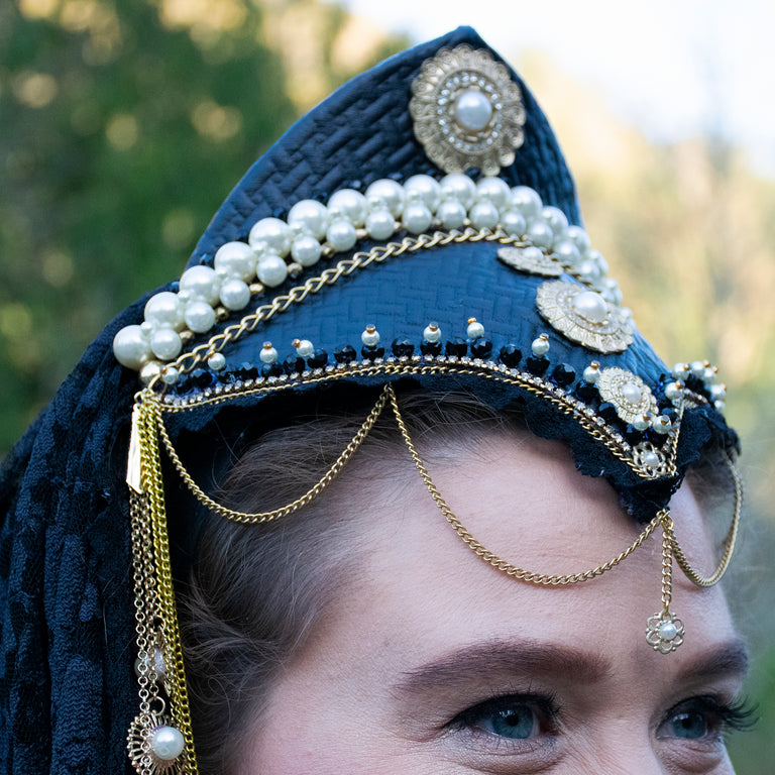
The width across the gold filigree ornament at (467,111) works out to 4cm.
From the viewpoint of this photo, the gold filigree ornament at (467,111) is 38cm away.
